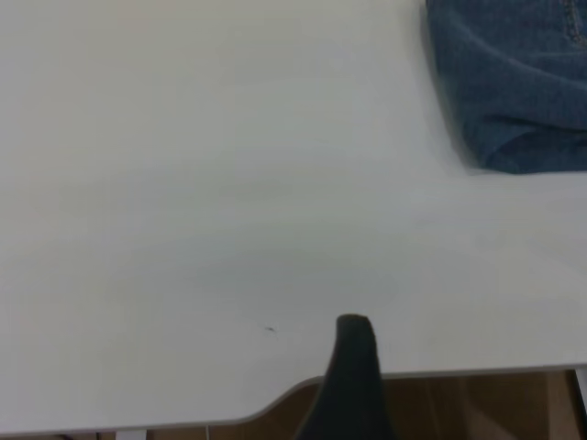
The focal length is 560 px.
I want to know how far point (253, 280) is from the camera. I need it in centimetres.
about 39.7 centimetres
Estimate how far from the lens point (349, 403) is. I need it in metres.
about 0.091 metres
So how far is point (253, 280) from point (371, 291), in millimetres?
about 83 millimetres
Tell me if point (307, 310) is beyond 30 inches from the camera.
no
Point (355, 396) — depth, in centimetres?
about 9.3 centimetres
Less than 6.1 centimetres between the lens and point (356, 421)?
no
